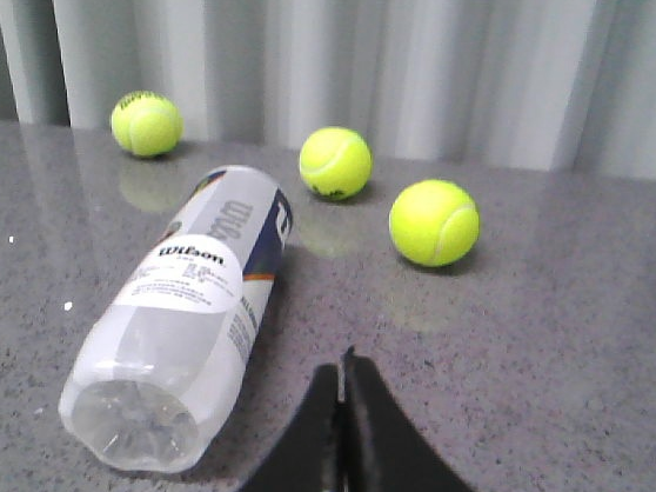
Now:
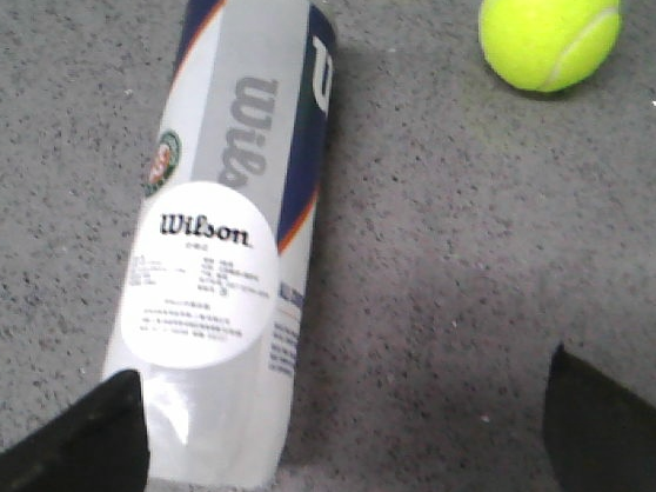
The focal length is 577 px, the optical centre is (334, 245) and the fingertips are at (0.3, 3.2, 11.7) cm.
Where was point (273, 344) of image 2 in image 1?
[233, 324]
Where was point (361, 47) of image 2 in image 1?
[309, 246]
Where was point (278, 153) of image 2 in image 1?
[249, 234]
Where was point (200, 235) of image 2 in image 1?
[189, 254]
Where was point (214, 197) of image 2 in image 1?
[202, 240]
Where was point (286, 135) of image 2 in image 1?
[256, 229]
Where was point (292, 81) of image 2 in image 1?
[262, 210]
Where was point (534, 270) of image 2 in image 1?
[443, 358]
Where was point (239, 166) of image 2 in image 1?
[222, 232]
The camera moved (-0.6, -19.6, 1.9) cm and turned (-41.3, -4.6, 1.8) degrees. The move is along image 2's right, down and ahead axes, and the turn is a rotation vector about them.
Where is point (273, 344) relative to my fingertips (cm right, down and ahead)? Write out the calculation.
Same point in image 1: (233, 324)
Lens distortion: small
Without the rotation = (233, 324) rotated by (41.3, 4.6, -1.8) degrees = (264, -132)
Shift in y = -132 − 344 = -476 px
Pixels from centre = -132 − 245 = -377 px
Depth = (focal length × move down − pixels from centre × move ahead) ÷ shift = (577 × (-19.6) − (-377) × 1.9) ÷ (-476) = (-11309.2 − (-716.3)) ÷ (-476) = -10592.9 ÷ (-476) = 22.3 cm
Right of the camera = (x − centre x) × depth ÷ focal length = (273 − 334) × 22.3 ÷ 577 = -2.4 cm
Down from the camera = (y − centre y) × depth ÷ focal length = (344 − 245) × 22.3 ÷ 577 = 3.8 cm
From the fingertips = (right, down, depth) − fingertips = (-2.4, 3.8, 22.3) − (0.3, 3.2, 11.7) = (-2.7, 0.6, 10.6) cm
If I closed now, would that point be between the fingertips? no
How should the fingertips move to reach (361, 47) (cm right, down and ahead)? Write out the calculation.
Same point in image 1: (309, 246)
Lens distortion: small
Without the rotation = (309, 246) rotated by (41.3, 4.6, -1.8) degrees = (349, -260)
Shift in y = -260 − 47 = -307 px
Pixels from centre = -260 − 245 = -505 px
Depth = (focal length × move down − pixels from centre × move ahead) ÷ shift = (577 × (-19.6) − (-505) × 1.9) ÷ (-307) = (-11309.2 − (-959.5)) ÷ (-307) = -10349.7 ÷ (-307) = 33.7 cm
Right of the camera = (x − centre x) × depth ÷ focal length = (361 − 334) × 33.7 ÷ 577 = 1.6 cm
Down from the camera = (y − centre y) × depth ÷ focal length = (47 − 245) × 33.7 ÷ 577 = -11.6 cm
From the fingertips = (right, down, depth) − fingertips = (1.6, -11.6, 33.7) − (0.3, 3.2, 11.7) = (1.3, -14.8, 22.0) cm
If I closed now, would that point be between the fingertips? no
